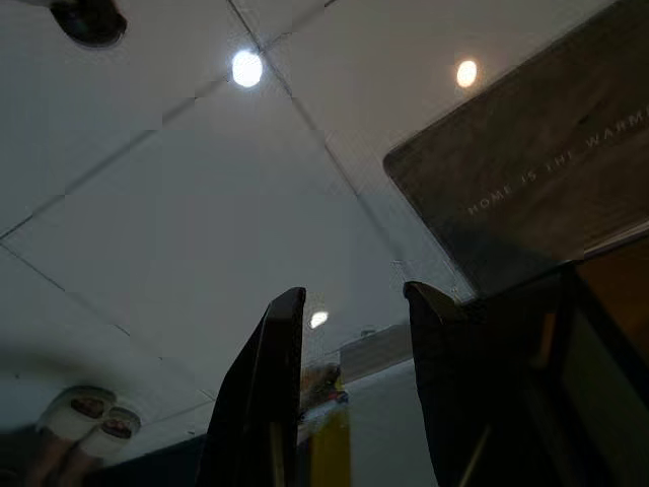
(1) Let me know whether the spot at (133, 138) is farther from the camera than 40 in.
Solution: No
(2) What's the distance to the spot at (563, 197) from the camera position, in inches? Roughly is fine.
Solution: 26 in
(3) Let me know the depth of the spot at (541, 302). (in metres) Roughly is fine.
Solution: 0.79 m
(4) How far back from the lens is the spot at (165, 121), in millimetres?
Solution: 581 mm
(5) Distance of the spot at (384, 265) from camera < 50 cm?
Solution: No
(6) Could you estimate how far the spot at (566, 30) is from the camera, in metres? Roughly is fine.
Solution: 0.52 m
